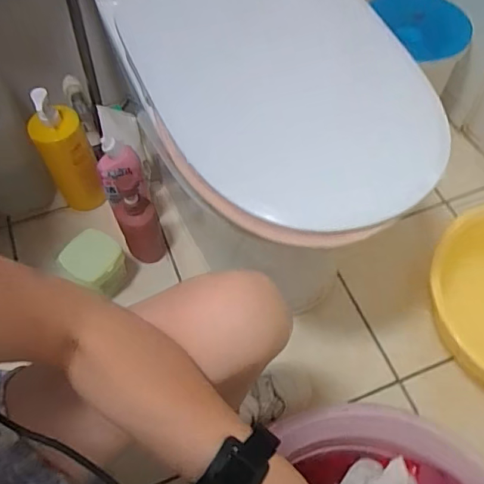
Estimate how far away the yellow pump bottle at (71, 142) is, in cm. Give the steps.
Edge pixels: (33, 88), (94, 209)
Actual size ≈ 26.7 cm
Size in pixels = √((94 - 33)² + (209 - 88)²) = 136 px
Focal length ≈ 470 px
Distance from the camera = focal length · actual size / size in pixels = 470 · 26.7 / 136 = 92.3 cm
